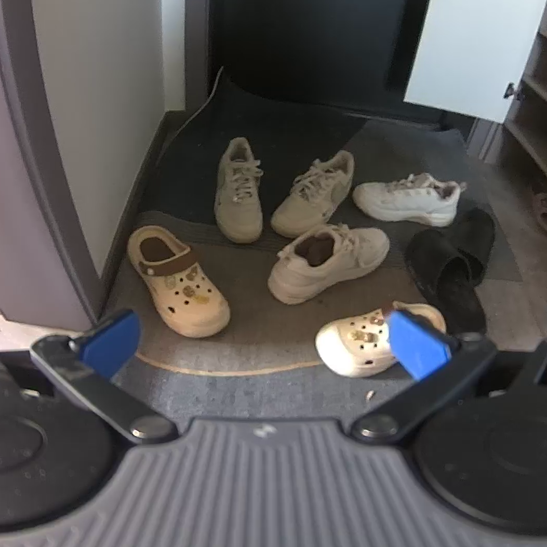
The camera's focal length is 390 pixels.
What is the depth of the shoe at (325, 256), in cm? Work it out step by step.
Actual size ≈ 11.8 cm
Edge pixels: (313, 228), (337, 282)
Apparent size = sqrt((337 - 313)^2 + (282 - 228)^2) = 59 px
Distance from the camera = focal length * actual size / apparent size = 390 * 11.8 / 59 = 78.0 cm
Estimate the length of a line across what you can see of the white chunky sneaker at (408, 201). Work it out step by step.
Actual size ≈ 11.4 cm
Edge pixels: (406, 220), (411, 175)
Apparent size = sqrt((411 - 406)^2 + (220 - 175)^2) = 45 px
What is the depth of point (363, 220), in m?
0.93
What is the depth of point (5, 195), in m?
0.41
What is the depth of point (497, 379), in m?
0.08
